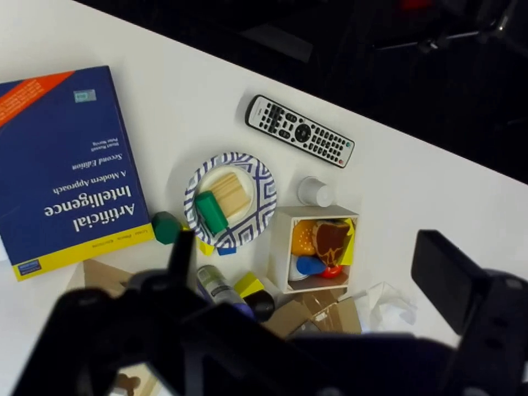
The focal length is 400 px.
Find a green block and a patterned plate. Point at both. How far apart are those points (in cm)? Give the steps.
Green block: at (205, 202), depth ≈ 60.9 cm
Patterned plate: at (242, 231), depth ≈ 65.8 cm
Difference across the image ≈ 7.5 cm
Depth difference = 65.8 - 60.9 = 4.9 cm
Straight-line distance = sqrt(difference across the image^2 + depth difference^2) = sqrt(7.5^2 + 4.9^2) = 9.0 cm
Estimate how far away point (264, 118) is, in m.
0.63
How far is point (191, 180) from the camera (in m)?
0.59
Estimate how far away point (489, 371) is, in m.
0.07
